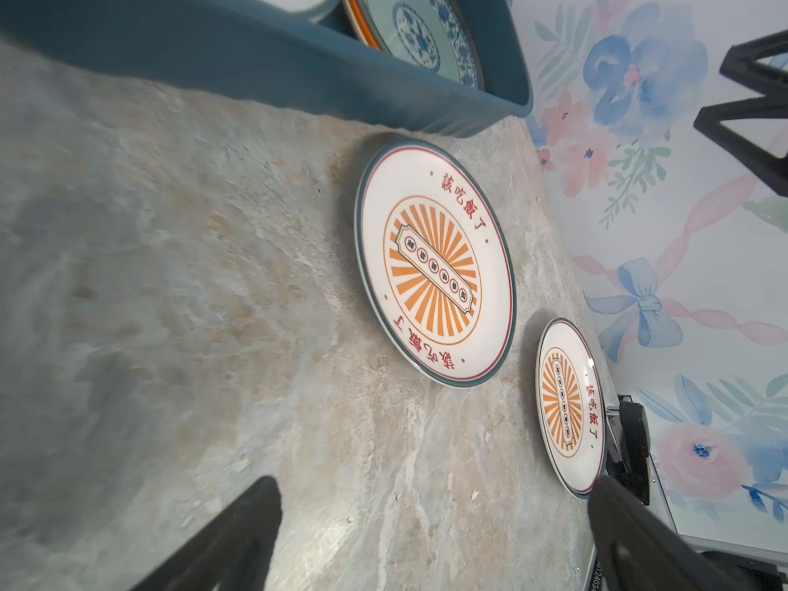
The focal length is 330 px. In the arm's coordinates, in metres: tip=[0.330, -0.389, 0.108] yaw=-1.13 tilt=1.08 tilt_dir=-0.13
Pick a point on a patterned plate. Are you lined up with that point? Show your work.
Patterned plate: at (434, 261)
Where the gripper would land if lowered straight down: (290, 474)
Gap right in the image ≈ 0.090 m
Gap up in the image ≈ 0.138 m
Image right, in the arm's axes = (cos(yaw), sin(yaw)) = (cos(-1.13), sin(-1.13)) = (0.427, -0.904)
Image up, in the arm's axes = (-sin(yaw), cos(yaw)) = (0.904, 0.427)
Move = gap right × image right + gap up × image up = 0.090 × (0.427, -0.904) + 0.138 × (0.904, 0.427) = (0.163, -0.022) m
Target = tip + move = (0.330, -0.389) + (0.163, -0.022) = (0.493, -0.411) m
Distance to move = √(0.163² + (-0.022)²) = 0.164 m
Lined up (within 0.02 m)? 0.164 ≥ 0.02, so no
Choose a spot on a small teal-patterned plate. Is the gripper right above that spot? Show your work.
Small teal-patterned plate: at (421, 29)
Where the gripper would land if lowered straight down: (290, 474)
Gap right in the image ≈ 0.050 m
Gap up in the image ≈ 0.327 m
Image right, in the arm's axes = (cos(yaw), sin(yaw)) = (cos(-1.13), sin(-1.13)) = (0.427, -0.904)
Image up, in the arm's axes = (-sin(yaw), cos(yaw)) = (0.904, 0.427)
Move = gap right × image right + gap up × image up = 0.050 × (0.427, -0.904) + 0.327 × (0.904, 0.427) = (0.317, 0.094) m
Target = tip + move = (0.330, -0.389) + (0.317, 0.094) = (0.647, -0.295) m
Distance to move = √(0.317² + 0.094²) = 0.331 m
Lined up (within 0.02 m)? 0.331 ≥ 0.02, so no
